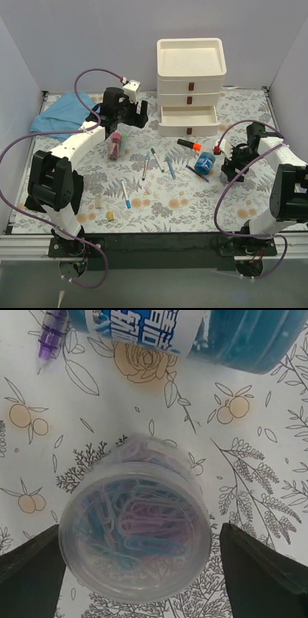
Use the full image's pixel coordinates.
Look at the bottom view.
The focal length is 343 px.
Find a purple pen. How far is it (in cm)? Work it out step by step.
Position in the image: (54, 324)
Edges: (42, 321), (66, 327)
Size in the image = √((66 - 42)² + (327 - 321)²) = 25 px
Actual size ≈ 1.0 cm
Distance from the camera = focal length · actual size / size in the image = 343 · 1.0 / 25 = 13.7 cm
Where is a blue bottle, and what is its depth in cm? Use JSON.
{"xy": [198, 311], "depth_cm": 9.7}
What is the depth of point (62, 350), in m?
0.156
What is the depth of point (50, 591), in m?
0.124
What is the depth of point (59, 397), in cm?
16.4
